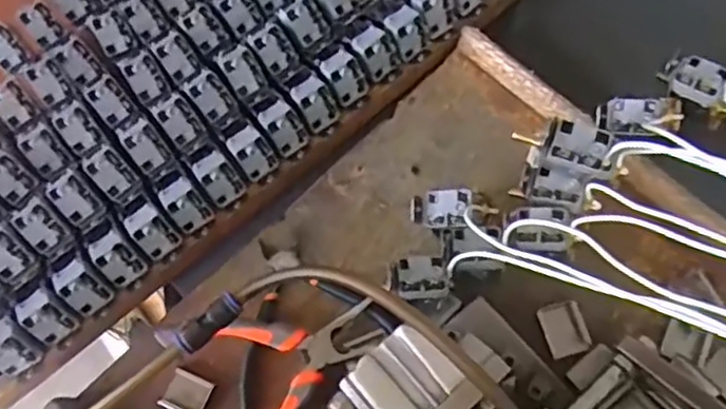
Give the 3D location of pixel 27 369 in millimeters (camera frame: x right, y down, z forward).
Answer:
(-216, 106, 435)

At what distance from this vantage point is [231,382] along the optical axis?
0.450 meters

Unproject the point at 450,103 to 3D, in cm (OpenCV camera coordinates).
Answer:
(6.5, -7.5, 50.1)

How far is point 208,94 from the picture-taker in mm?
465

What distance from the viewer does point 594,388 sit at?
39.0cm

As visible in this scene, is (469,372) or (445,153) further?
(445,153)

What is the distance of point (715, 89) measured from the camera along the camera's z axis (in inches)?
17.24

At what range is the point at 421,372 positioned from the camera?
1.168 feet

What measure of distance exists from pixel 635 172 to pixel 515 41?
0.173m

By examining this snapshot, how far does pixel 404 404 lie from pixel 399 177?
188mm

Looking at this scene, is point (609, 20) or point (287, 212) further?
point (609, 20)

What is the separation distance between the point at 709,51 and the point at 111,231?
1.616 feet

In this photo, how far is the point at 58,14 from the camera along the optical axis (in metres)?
0.515

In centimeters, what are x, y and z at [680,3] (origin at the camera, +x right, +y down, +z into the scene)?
(26.5, -16.8, 56.4)

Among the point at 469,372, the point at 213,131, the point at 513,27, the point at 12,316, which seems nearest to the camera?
the point at 469,372

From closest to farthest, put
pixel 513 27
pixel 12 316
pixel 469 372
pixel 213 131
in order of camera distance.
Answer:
pixel 469 372 < pixel 12 316 < pixel 213 131 < pixel 513 27

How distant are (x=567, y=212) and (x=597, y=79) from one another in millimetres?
215

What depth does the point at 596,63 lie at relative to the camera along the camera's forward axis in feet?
1.871

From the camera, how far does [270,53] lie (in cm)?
47.8

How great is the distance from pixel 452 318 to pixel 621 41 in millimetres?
296

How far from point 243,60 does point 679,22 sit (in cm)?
36.5

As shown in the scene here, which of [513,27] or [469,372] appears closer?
[469,372]

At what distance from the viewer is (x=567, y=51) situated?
0.568 meters
